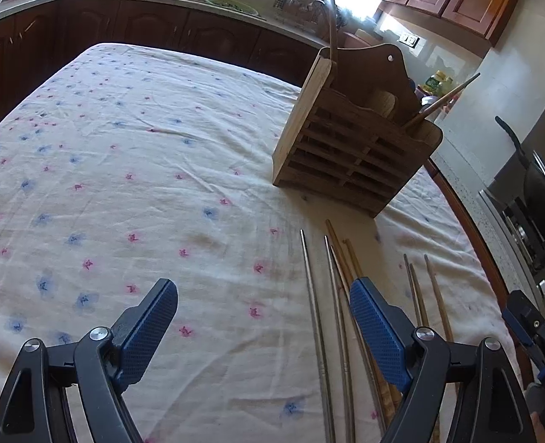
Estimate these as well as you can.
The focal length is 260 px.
Find which of the sink at (231, 6) and the flower-print tablecloth at (125, 187) lies farther from the camera. Tell me briefly. -> The sink, by depth.
How far off is the slatted wooden utensil holder at (355, 148) from whoever took this picture? Tell me briefly. -> 24.2 centimetres from the camera.
Tell me how far into the scene pixel (439, 247) sits, measured from the camera. Tell me briefly. -> Depth: 34.1 centimetres.
